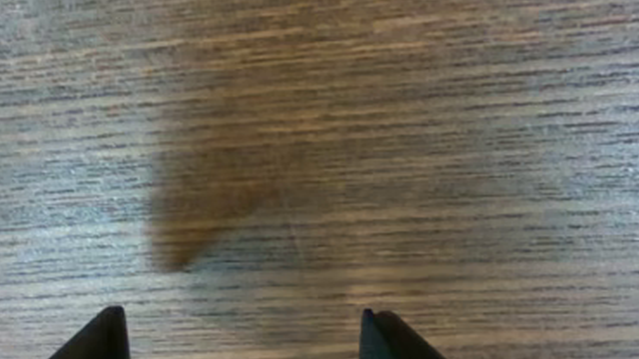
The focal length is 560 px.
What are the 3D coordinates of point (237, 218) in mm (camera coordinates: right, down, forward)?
(-15, 7, 99)

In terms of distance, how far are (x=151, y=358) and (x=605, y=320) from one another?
0.291 ft

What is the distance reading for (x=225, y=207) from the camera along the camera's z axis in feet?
0.321

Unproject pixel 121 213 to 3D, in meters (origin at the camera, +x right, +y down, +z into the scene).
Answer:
(-0.035, 0.006, 0.098)

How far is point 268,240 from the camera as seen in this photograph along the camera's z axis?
0.102 meters

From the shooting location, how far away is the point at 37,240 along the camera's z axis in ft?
0.332

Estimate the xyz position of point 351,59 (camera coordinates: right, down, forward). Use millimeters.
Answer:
(5, -18, 84)

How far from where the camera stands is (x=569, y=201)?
98mm

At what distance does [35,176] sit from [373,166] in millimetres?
59

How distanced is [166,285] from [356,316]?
0.121 ft

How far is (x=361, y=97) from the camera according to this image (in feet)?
0.287

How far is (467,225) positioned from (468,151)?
0.048 ft

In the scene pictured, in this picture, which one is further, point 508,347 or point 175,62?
point 508,347

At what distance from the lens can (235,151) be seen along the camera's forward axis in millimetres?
92

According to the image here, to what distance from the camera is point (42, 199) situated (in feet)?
0.317

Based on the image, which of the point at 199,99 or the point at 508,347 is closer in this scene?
the point at 199,99

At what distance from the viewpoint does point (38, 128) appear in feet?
0.292

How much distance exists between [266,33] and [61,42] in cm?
3.2

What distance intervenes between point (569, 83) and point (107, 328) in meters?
0.077

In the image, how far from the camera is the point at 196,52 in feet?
0.271
